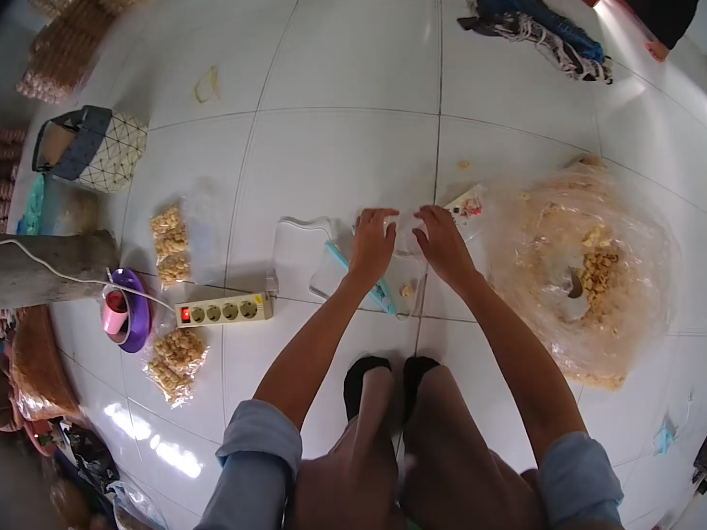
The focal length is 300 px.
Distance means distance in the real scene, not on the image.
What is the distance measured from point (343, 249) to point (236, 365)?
0.34 metres

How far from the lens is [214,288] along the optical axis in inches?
22.75

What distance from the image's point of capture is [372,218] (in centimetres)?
44.6

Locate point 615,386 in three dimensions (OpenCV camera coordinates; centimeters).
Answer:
(58.7, 26.8, 42.1)

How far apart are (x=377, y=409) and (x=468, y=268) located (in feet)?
0.74

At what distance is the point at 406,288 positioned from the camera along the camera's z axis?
1.707 feet

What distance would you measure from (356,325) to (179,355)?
0.40 m

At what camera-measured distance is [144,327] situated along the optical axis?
58.4 cm

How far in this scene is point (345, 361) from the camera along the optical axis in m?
0.53

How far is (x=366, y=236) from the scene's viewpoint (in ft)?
1.39

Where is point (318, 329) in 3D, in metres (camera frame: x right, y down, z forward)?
(-0.041, 0.075, 0.335)

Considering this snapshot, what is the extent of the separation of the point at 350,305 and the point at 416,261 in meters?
0.20

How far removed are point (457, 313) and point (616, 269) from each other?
363 mm

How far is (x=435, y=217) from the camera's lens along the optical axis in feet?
1.41

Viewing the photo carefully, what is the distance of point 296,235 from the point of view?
55.1cm

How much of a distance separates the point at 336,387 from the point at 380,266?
257 millimetres

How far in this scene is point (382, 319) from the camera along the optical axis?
524 millimetres

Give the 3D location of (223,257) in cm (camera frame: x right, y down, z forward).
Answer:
(-27.1, -1.7, 57.5)
